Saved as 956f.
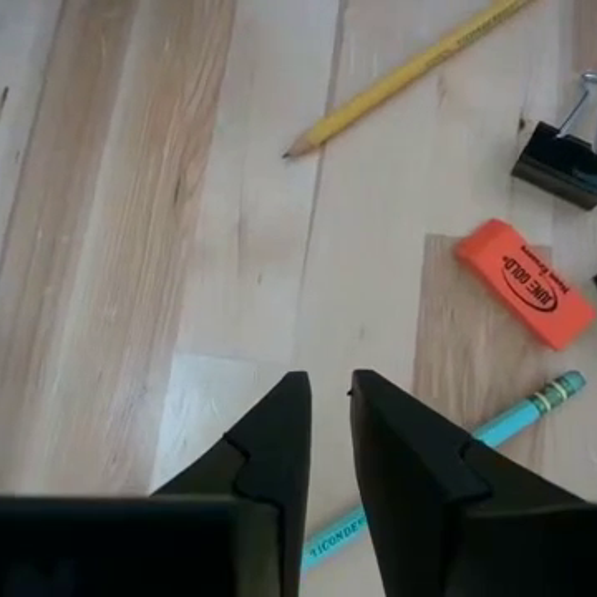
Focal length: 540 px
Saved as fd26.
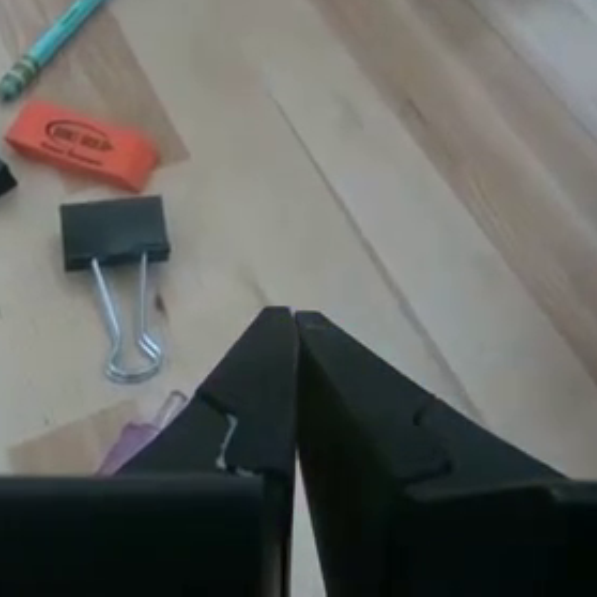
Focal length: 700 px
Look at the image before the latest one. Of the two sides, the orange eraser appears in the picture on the right.
